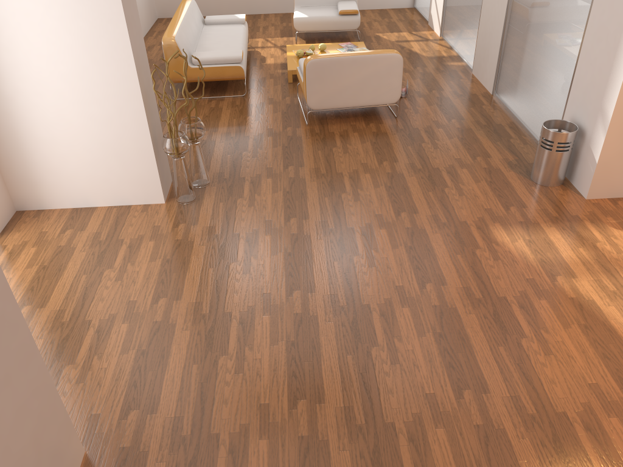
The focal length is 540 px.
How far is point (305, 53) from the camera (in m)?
6.516
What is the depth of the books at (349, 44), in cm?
685.6
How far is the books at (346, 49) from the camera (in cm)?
671.7
